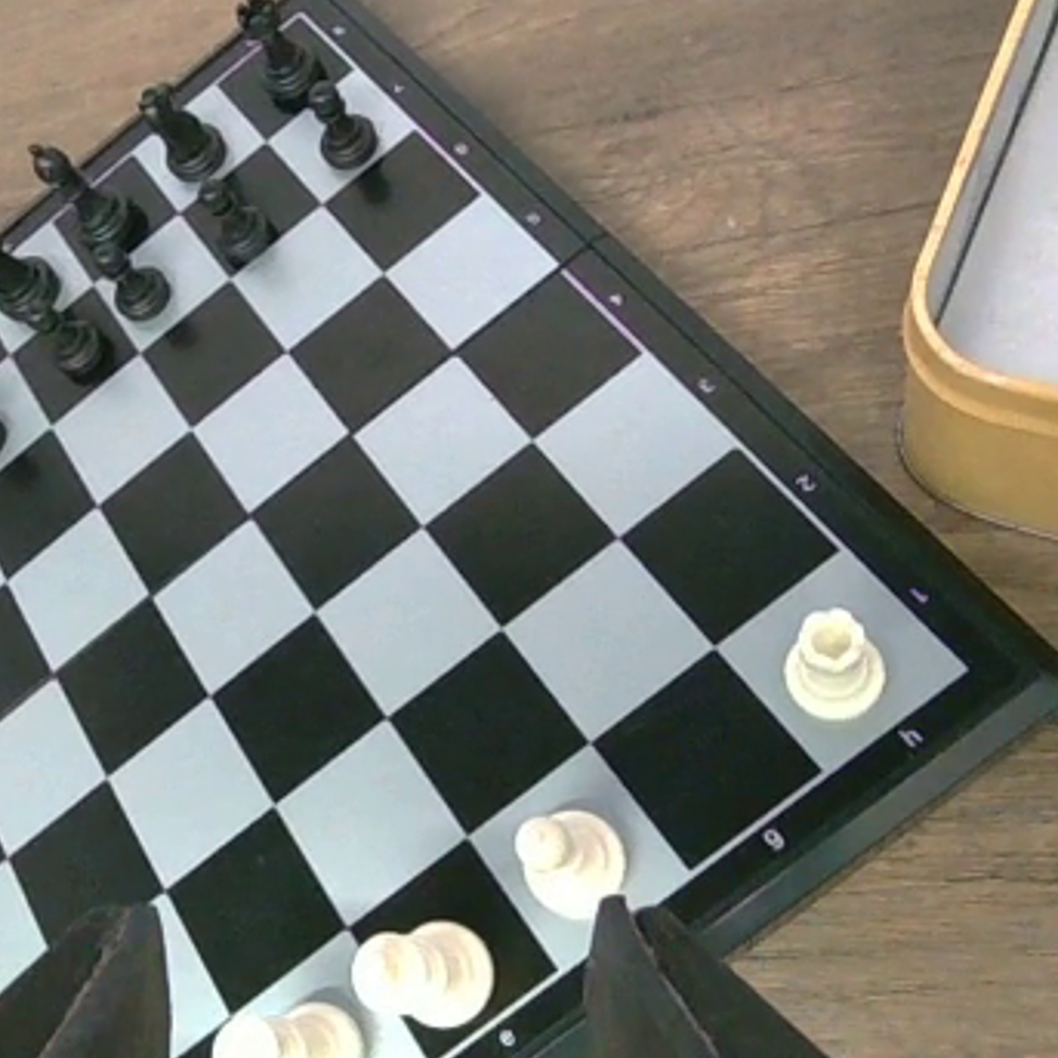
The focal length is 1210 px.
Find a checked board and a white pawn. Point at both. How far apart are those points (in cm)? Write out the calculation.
Checked board: pixel (417, 541), depth ≈ 27.5 cm
White pawn: pixel (569, 849), depth ≈ 21.0 cm
Gap in the image plane ≈ 5.9 cm
Depth gap = 27.5 - 21.0 = 6.5 cm
Distance = √(gap in the image plane² + depth gap²) = √(5.9² + 6.5²) = 8.8 cm
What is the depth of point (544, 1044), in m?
0.23
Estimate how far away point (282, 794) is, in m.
0.27
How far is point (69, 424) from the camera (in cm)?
32.7
